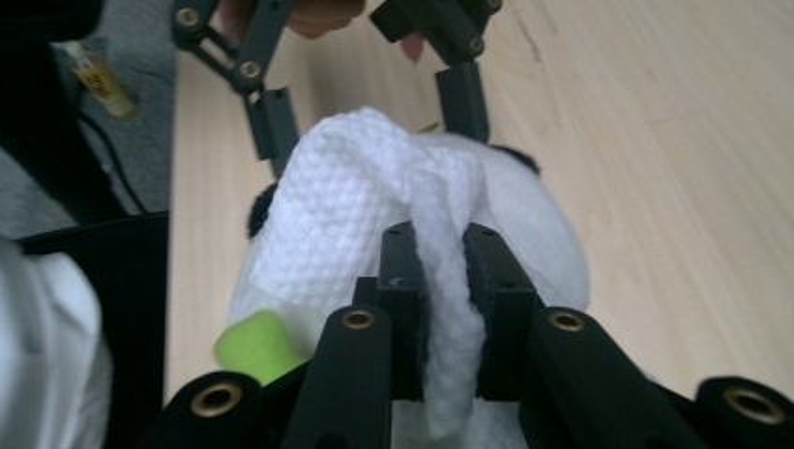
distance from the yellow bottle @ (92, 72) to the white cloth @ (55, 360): 953 mm.
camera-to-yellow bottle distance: 938 mm.
